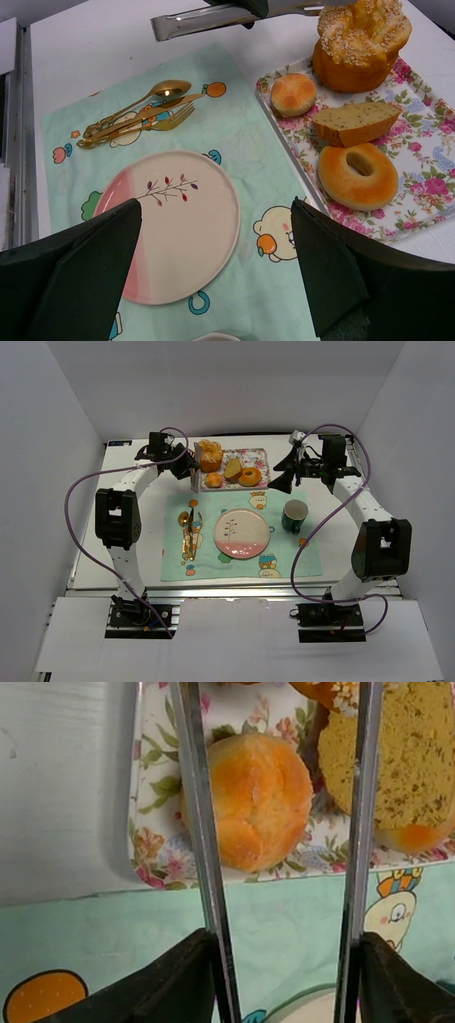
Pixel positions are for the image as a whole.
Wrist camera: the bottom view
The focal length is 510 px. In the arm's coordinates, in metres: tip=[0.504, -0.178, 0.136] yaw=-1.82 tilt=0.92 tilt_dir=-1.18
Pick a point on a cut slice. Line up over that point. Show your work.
Cut slice: at (404, 752)
Going straight down, the gripper lands at: (124, 864)
Offset right in the image ≈ 0.150 m
Offset up in the image ≈ 0.034 m
Image right, in the arm's axes = (cos(yaw), sin(yaw)) = (cos(-1.82), sin(-1.82)) = (-0.247, -0.969)
Image up, in the arm's axes = (-sin(yaw), cos(yaw)) = (0.969, -0.247)
Move = offset right × image right + offset up × image up = 0.150 × (-0.247, -0.969) + 0.034 × (0.969, -0.247) = (-0.004, -0.154) m
Goal = tip + move = (0.504, -0.178) + (-0.004, -0.154) = (0.500, -0.332) m
Distance to move = √((-0.004)² + (-0.154)²) = 0.154 m
Lined up already (within 0.02 m)? 0.154 ≥ 0.02, so no
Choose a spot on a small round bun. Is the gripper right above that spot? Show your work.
Small round bun: at (252, 800)
Going straight down, the gripper lands at: (124, 864)
Offset right in the image ≈ 0.049 m
Offset up in the image ≈ 0.022 m
Image right, in the arm's axes = (cos(yaw), sin(yaw)) = (cos(-1.82), sin(-1.82)) = (-0.247, -0.969)
Image up, in the arm's axes = (-sin(yaw), cos(yaw)) = (0.969, -0.247)
Move = offset right × image right + offset up × image up = 0.049 × (-0.247, -0.969) + 0.022 × (0.969, -0.247) = (0.009, -0.053) m
Goal = tip + move = (0.504, -0.178) + (0.009, -0.053) = (0.513, -0.231) m
Distance to move = √(0.009² + (-0.053)²) = 0.054 m
Lined up (within 0.02 m)? 0.054 ≥ 0.02, so no
